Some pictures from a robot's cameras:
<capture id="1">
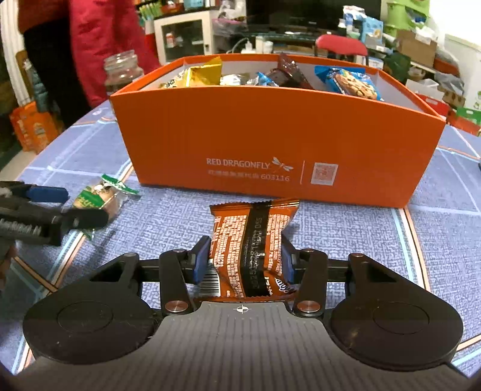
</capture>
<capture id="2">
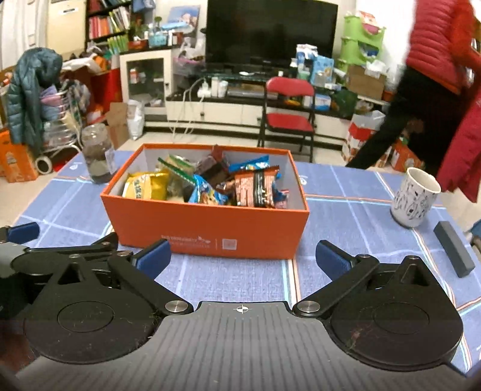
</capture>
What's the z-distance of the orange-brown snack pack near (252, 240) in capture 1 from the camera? 5.0 inches
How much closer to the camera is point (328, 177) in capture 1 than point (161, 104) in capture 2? 58.1 inches
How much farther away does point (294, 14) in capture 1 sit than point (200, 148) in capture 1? 42.6 inches
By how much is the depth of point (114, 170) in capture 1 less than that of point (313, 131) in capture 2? 37.8 inches
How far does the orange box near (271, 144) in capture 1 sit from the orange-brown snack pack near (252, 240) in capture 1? 3.1 inches
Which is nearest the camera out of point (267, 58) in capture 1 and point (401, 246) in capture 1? point (401, 246) in capture 1
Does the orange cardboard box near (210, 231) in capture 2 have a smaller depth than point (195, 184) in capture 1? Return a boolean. false
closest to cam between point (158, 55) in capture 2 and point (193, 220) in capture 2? point (193, 220) in capture 2
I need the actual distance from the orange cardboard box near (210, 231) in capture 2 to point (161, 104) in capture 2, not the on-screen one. 65.9 inches
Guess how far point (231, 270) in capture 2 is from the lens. 12.5 inches
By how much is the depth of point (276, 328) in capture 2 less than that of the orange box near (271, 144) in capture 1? 4.7 inches
